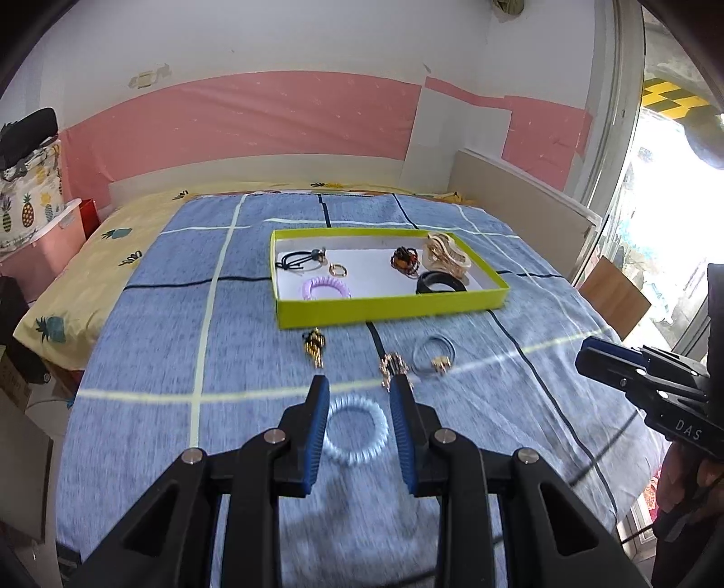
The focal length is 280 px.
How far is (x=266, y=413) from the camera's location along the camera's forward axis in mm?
188

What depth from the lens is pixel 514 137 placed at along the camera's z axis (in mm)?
979

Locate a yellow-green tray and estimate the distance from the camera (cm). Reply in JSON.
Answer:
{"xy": [389, 310], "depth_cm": 27.2}

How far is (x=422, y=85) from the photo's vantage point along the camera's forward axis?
1083 mm

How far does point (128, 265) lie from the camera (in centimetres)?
69.4

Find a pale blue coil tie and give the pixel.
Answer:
[358, 435]

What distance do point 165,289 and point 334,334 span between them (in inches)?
8.28

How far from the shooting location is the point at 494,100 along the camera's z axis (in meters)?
1.02

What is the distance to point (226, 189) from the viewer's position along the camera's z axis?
1.21 m

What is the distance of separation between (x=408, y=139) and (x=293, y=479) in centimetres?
159.7

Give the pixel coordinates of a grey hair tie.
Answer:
[433,352]

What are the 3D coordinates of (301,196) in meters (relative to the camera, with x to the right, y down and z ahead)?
(-0.116, -0.230, 0.521)

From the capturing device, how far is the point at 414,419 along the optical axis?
8.8cm

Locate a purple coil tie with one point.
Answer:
(327, 288)

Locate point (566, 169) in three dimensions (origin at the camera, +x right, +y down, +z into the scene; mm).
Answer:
(820, -556, 760)

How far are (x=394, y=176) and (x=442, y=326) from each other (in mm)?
1384

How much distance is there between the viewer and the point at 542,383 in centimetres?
24.2

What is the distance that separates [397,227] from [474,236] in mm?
171

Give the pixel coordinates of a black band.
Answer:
(440,284)

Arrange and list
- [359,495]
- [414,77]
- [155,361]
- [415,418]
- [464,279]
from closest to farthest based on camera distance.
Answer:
[415,418], [359,495], [155,361], [464,279], [414,77]

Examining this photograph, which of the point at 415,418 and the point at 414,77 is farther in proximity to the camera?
the point at 414,77

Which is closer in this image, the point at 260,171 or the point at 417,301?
the point at 417,301

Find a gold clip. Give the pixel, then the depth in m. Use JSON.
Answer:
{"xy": [313, 346], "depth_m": 0.235}
